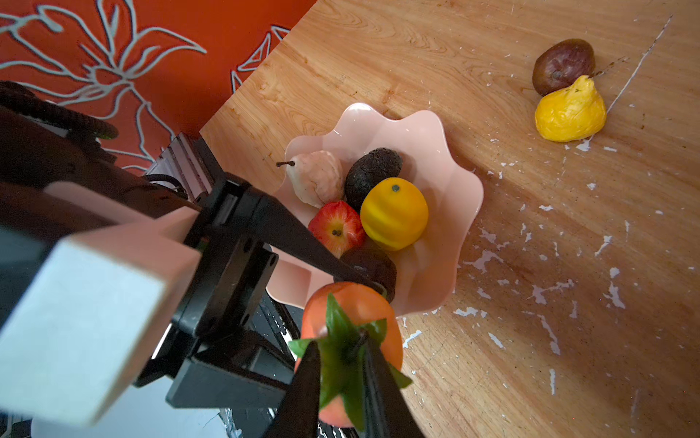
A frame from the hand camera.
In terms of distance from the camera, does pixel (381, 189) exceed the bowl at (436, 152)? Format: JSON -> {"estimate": false}
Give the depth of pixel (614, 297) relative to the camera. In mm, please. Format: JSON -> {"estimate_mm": 217}
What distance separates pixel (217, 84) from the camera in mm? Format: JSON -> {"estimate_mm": 579}
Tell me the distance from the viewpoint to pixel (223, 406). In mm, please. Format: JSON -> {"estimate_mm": 111}
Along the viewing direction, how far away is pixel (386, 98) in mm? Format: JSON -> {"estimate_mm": 386}
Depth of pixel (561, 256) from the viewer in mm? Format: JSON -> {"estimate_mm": 240}
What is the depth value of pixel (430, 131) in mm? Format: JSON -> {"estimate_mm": 272}
